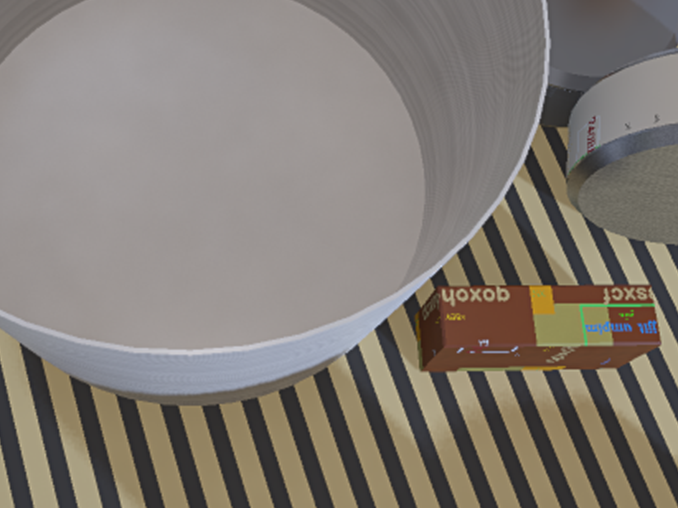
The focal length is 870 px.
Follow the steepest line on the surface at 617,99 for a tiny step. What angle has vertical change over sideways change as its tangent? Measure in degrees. 62
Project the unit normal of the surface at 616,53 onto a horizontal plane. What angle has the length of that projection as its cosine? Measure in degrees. 90
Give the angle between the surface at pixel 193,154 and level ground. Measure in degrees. 0
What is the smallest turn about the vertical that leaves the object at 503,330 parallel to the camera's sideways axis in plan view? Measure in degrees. 3
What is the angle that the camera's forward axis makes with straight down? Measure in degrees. 22
